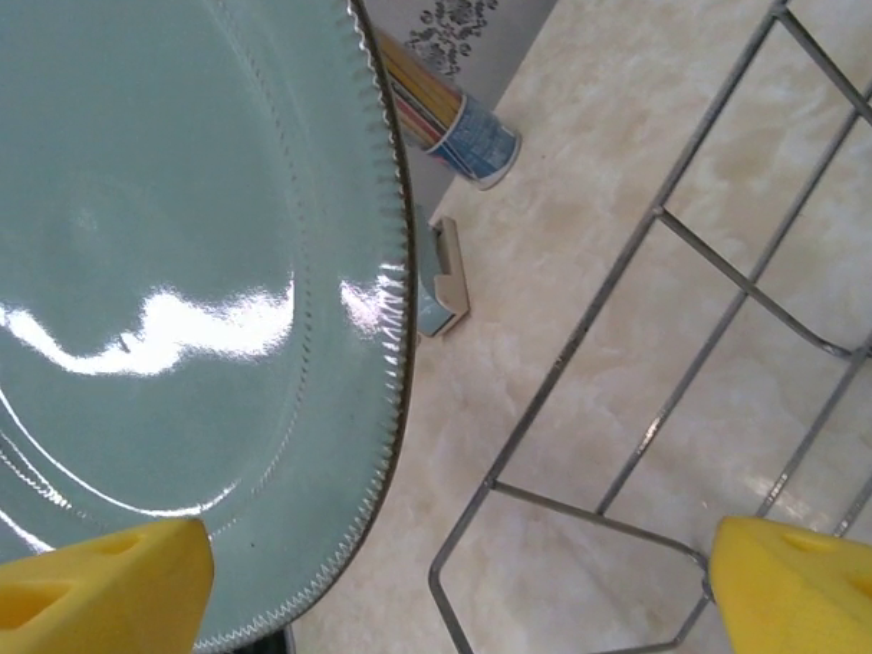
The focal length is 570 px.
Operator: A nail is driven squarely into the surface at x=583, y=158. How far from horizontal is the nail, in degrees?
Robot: 90
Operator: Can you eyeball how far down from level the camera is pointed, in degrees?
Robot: 29
